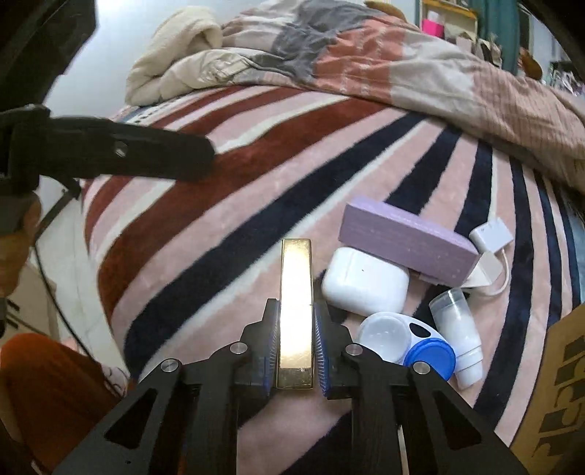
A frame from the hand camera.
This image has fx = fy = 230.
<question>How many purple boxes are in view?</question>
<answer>Just one</answer>
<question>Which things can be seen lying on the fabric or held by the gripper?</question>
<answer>There is a slim gold box, a purple box, a small white bottle, a rounded white case, a white and blue rounded item and a white item with a cable.</answer>
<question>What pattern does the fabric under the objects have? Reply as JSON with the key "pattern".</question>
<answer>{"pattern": "stripes"}</answer>
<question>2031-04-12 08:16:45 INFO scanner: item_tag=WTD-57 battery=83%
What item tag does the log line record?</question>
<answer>The item tag recorded is WTD-57.</answer>
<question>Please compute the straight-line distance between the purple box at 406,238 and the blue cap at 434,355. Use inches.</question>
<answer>2.6 inches.</answer>
